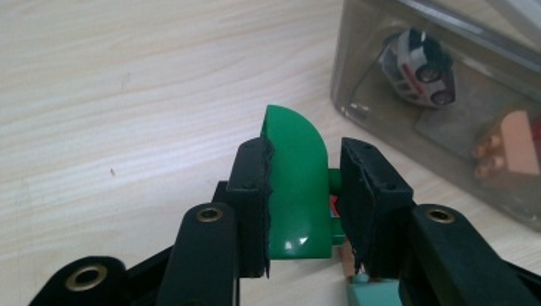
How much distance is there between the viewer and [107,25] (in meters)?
0.293

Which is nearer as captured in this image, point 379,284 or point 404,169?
point 379,284

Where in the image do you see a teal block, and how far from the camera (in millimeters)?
[374,305], 174 millimeters

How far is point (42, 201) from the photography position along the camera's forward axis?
0.736 feet

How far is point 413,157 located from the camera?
0.786 feet

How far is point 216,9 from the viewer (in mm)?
303

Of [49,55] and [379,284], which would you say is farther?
[49,55]

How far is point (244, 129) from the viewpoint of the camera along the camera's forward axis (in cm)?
25.0

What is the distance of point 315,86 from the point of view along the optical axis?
0.267 meters

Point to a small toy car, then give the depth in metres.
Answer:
[419,67], 0.226 metres

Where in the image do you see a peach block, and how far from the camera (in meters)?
(516, 145), 0.206 meters

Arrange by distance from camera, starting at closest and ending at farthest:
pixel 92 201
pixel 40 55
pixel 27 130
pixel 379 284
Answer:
1. pixel 379 284
2. pixel 92 201
3. pixel 27 130
4. pixel 40 55

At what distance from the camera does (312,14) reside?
303 mm

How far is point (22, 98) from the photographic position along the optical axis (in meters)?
0.259

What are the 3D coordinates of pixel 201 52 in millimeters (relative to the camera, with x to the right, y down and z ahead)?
(-60, -88, 281)

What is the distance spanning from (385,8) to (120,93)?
0.698ft

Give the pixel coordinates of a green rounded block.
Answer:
(294, 187)

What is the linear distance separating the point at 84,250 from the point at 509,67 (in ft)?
0.825

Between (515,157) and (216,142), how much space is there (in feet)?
0.669

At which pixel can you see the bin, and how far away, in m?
[356, 83], 0.219 m

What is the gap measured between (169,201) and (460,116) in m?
0.234

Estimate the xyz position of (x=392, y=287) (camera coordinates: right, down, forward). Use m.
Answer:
(0.072, 0.079, 0.187)
